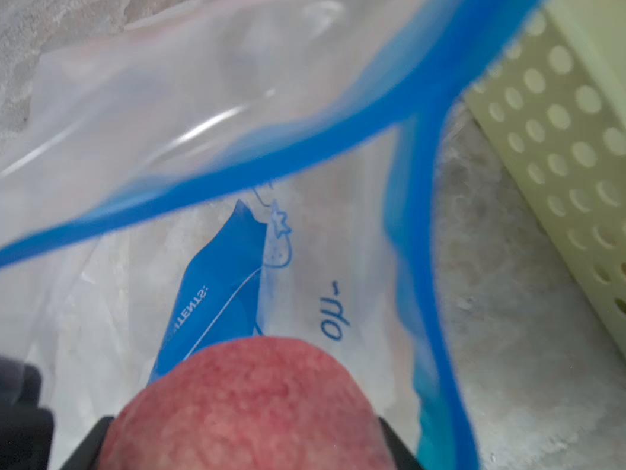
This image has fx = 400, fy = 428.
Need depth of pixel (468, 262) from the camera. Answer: 214 millimeters
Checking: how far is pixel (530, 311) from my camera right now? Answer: 213 millimeters
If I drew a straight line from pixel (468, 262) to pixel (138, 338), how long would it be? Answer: 171 millimeters
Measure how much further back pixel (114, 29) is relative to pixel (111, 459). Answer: 142 millimeters
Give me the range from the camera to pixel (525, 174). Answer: 194 millimeters
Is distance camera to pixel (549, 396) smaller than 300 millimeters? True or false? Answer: true
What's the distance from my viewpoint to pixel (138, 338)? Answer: 199 millimeters
